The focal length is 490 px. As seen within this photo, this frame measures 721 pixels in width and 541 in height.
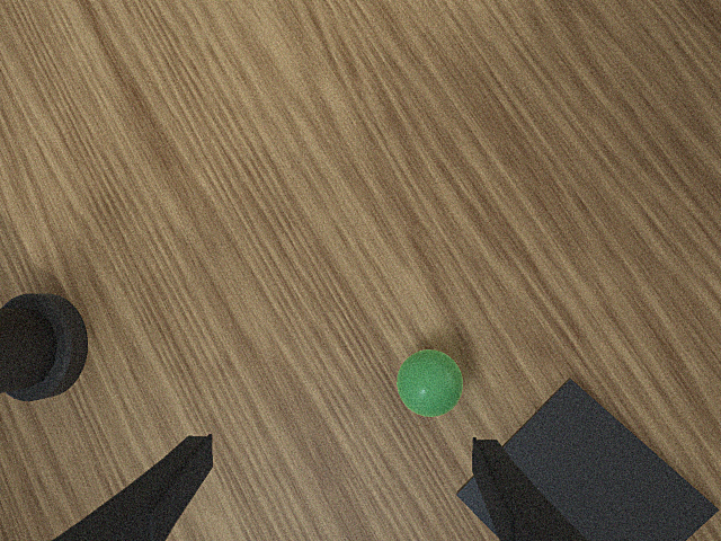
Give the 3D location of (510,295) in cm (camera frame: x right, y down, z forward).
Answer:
(10.1, 1.7, 33.2)

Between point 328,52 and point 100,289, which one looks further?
point 100,289

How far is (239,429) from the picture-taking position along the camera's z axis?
37.8cm

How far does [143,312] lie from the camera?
407 millimetres

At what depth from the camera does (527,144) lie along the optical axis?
0.335 meters

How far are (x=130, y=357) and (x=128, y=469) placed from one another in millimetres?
90

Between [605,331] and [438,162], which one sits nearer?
[605,331]

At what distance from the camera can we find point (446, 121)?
35.1 centimetres

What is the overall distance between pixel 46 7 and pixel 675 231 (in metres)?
0.550

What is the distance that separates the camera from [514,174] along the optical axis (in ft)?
1.104

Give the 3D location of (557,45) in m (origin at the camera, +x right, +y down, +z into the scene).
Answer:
(0.133, -0.152, 0.334)

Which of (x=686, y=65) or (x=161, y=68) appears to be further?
(x=161, y=68)

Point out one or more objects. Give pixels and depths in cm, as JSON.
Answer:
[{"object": "ball", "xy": [429, 383], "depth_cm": 30.1}, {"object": "tile", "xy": [598, 475], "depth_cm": 30.7}]

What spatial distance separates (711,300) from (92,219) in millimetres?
466

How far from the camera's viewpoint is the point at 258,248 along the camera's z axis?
1.257ft

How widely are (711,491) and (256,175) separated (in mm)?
370

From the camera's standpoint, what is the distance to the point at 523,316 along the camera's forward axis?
1.081ft

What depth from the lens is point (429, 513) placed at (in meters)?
0.338
